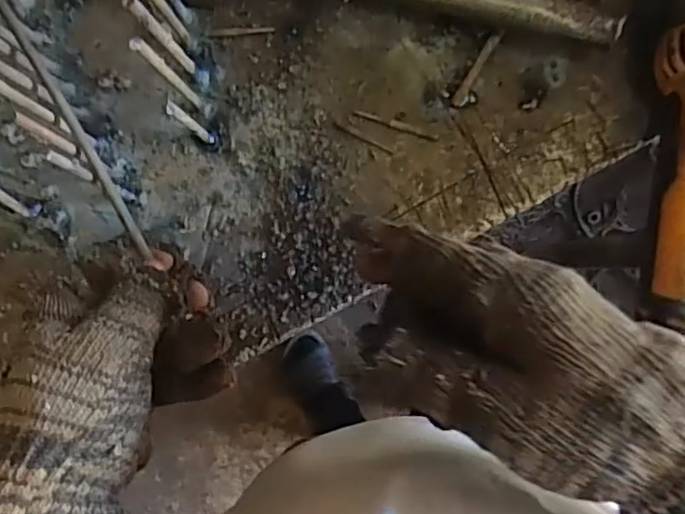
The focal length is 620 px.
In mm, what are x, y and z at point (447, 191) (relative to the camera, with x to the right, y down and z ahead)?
(59, -37, 370)

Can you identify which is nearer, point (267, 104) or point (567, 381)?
point (567, 381)

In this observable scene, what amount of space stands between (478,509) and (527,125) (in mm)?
214

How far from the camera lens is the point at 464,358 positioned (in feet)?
0.808

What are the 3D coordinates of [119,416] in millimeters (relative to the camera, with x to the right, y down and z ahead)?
(-102, 73, 267)

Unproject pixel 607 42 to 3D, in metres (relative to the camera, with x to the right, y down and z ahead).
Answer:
(0.133, -0.108, 0.340)

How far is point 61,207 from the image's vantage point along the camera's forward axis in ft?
1.211

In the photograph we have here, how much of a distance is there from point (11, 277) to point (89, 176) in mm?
106

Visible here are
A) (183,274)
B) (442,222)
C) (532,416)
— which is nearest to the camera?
(532,416)

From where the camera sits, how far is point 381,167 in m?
0.372

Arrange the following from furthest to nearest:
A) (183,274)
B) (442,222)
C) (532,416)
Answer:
(442,222) → (183,274) → (532,416)

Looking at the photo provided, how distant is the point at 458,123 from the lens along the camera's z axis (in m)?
0.374

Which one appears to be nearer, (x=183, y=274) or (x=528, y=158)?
(x=183, y=274)

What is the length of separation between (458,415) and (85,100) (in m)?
0.292

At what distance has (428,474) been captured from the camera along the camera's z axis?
287 millimetres

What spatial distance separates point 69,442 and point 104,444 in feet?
0.050

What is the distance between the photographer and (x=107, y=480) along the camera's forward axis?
272 millimetres

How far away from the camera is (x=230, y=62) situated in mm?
377

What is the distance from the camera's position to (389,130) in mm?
372

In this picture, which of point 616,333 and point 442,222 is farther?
point 442,222

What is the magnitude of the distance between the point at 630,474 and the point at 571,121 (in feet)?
0.694

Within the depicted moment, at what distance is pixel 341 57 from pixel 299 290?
140mm

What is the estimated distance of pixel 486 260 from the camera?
25.7 cm
